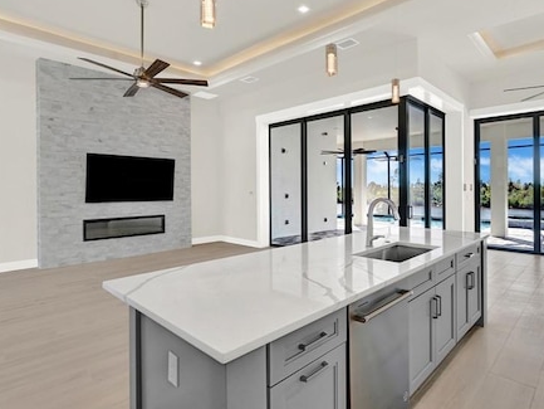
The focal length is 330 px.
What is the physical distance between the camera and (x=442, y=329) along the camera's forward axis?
7.39 feet

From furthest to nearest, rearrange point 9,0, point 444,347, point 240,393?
point 9,0 > point 444,347 > point 240,393

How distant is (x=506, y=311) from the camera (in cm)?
322

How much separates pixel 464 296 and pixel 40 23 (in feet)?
20.1

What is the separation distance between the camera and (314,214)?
22.7 ft

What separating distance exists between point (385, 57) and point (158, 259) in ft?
16.8

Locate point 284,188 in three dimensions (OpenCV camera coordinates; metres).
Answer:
(0.32, -0.37, 7.29)

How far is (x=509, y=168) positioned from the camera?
5.93 m

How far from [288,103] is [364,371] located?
5.38m

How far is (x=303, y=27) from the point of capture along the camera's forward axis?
4.56 metres

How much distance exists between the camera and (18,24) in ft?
16.1

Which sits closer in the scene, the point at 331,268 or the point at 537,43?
the point at 331,268

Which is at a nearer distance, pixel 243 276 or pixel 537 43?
pixel 243 276

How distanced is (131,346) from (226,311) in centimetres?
56

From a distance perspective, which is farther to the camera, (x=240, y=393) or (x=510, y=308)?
(x=510, y=308)

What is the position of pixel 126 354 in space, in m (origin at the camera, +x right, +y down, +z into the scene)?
(-1.10, 1.15, 2.81)

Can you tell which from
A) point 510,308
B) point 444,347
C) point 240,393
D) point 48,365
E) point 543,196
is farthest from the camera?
point 543,196

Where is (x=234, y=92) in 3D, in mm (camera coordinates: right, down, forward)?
(-751, -2395, 7133)

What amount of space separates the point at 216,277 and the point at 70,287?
386 centimetres

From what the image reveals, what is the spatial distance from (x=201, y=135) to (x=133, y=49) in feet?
8.35

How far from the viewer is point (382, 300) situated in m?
1.64

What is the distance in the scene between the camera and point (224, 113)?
26.5ft

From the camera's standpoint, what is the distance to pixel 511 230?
6230 millimetres
